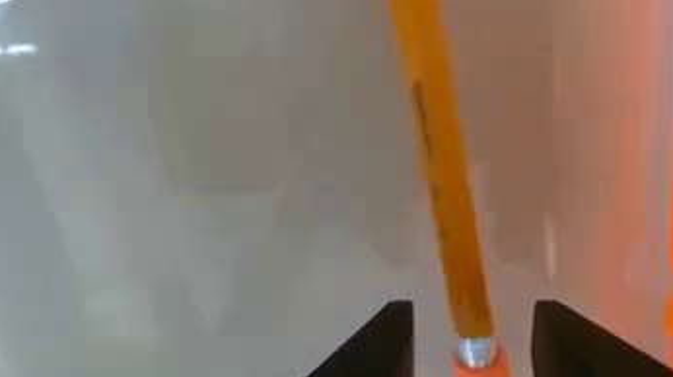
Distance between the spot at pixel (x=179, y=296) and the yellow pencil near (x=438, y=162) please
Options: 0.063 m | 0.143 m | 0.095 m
0.063 m
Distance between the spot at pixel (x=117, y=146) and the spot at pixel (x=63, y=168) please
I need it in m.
0.012 m.
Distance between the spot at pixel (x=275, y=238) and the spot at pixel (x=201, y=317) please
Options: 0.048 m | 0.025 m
0.025 m
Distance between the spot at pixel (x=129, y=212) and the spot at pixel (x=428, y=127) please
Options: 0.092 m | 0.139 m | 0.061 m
0.061 m
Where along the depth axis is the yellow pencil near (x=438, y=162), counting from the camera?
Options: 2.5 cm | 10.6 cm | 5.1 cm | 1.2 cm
10.6 cm
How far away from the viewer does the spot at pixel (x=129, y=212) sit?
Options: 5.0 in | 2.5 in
5.0 in
